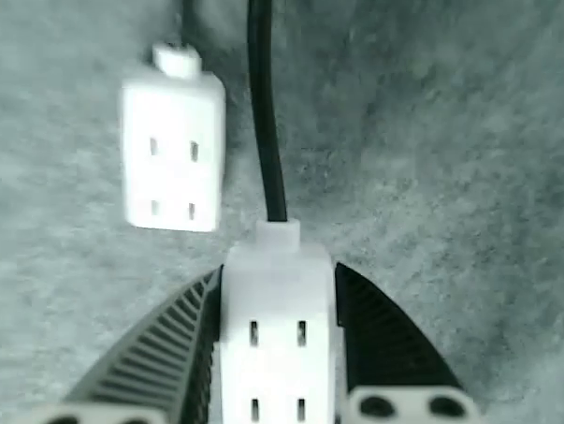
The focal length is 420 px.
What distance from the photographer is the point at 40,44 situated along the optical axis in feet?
0.441

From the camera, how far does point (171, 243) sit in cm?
18.8

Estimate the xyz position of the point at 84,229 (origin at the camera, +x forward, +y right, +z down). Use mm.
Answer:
(181, -85, 8)

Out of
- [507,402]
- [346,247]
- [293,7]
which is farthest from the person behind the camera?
[507,402]

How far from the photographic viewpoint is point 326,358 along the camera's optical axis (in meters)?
0.113

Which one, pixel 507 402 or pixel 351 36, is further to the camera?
pixel 507 402

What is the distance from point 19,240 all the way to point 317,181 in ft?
0.432

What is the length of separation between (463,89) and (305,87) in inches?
2.04

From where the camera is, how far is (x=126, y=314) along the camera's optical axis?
213 millimetres

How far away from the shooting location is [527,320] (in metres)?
0.251

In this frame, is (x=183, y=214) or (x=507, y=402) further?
(x=507, y=402)

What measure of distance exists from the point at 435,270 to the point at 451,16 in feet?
0.379

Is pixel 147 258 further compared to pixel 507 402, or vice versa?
pixel 507 402

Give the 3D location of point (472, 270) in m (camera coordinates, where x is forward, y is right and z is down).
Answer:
(0.203, 0.090, 0.027)

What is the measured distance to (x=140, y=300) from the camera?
208 millimetres

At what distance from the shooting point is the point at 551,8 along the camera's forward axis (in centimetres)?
12.2

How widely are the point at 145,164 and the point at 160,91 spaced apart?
2.6 cm

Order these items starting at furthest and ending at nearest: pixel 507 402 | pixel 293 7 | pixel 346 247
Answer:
pixel 507 402 > pixel 346 247 > pixel 293 7

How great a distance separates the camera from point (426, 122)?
14.7 centimetres

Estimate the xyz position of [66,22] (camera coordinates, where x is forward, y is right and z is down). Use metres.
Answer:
(0.130, -0.067, -0.059)

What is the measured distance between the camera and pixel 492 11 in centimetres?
12.3

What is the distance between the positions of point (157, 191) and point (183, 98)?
0.036 m

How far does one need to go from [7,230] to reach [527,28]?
0.208m
